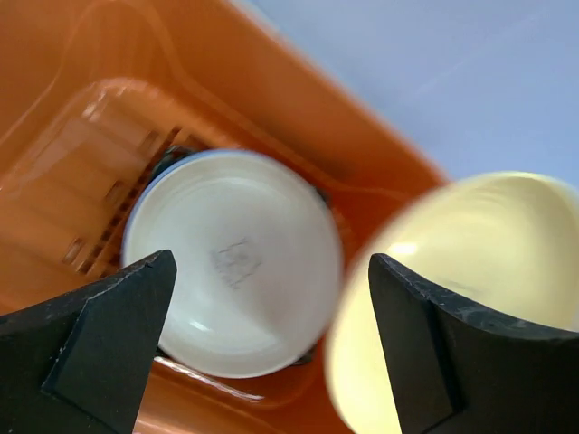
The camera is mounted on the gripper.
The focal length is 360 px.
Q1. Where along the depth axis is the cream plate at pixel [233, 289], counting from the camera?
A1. About 316 mm from the camera.

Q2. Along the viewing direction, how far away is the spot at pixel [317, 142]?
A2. I'd say 352 mm.

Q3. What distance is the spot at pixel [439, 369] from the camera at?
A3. Close to 81 mm.

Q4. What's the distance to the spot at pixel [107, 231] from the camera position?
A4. It's roughly 322 mm from the lens.

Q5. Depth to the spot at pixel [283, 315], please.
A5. I'd say 327 mm.

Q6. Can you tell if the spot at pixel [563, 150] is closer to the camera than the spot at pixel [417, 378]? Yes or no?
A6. No

